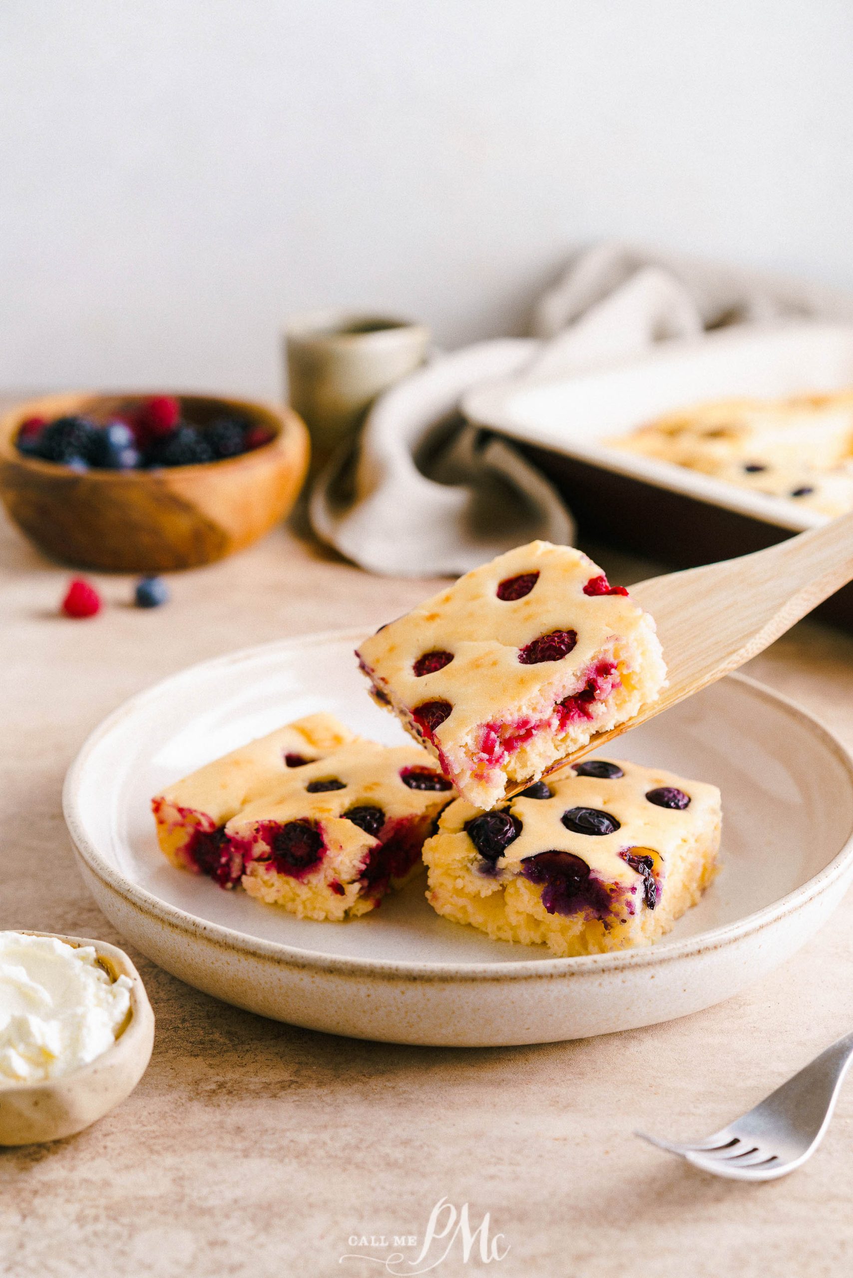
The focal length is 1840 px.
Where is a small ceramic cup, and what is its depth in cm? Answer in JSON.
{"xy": [345, 370], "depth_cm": 84.9}
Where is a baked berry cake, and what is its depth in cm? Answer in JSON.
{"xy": [516, 667], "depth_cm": 48.6}
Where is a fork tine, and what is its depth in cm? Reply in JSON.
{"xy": [694, 1145], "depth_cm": 40.8}
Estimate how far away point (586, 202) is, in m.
1.066
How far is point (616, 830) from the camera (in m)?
0.480
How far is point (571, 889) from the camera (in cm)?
46.4
